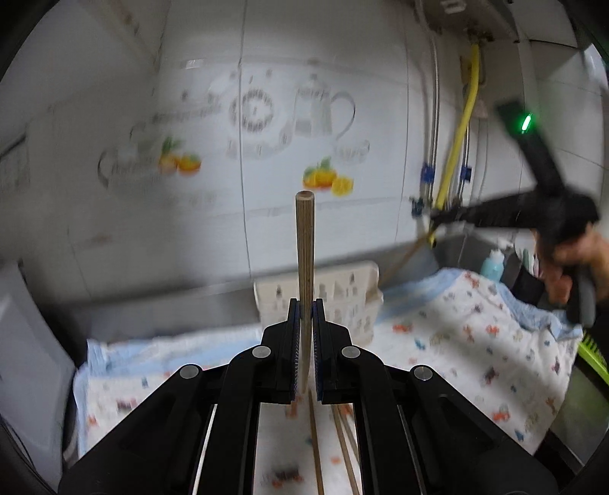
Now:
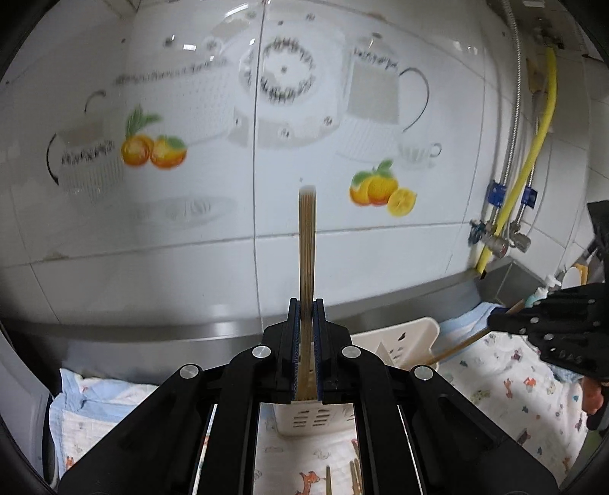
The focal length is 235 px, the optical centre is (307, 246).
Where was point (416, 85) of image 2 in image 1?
[344, 104]
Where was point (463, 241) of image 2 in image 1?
[406, 214]
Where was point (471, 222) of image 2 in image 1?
[410, 198]
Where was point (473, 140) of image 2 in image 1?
[399, 135]
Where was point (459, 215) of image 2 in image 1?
[397, 193]
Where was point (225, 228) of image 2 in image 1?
[225, 210]
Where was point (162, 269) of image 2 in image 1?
[182, 241]
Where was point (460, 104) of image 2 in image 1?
[384, 111]
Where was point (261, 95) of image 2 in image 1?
[243, 126]
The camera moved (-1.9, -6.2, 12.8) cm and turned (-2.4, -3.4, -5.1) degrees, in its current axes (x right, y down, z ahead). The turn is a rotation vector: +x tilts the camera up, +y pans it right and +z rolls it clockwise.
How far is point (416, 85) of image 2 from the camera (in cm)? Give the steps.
In image 1: (344, 104)
Lens distortion: too large to triangulate
Estimated depth ~ 20.0 cm
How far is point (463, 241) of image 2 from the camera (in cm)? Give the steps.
In image 1: (406, 214)
Lens distortion: too large to triangulate
Estimated depth ~ 35.9 cm
